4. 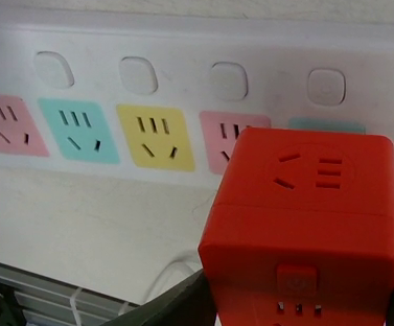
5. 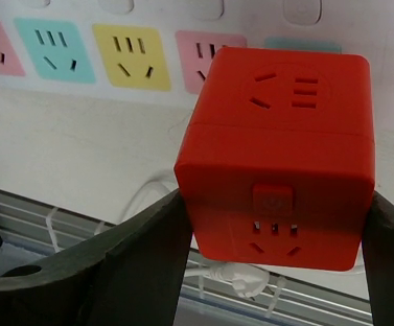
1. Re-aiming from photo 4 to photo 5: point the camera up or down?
down
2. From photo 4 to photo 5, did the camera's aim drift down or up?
down
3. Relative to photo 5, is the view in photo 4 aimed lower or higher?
higher
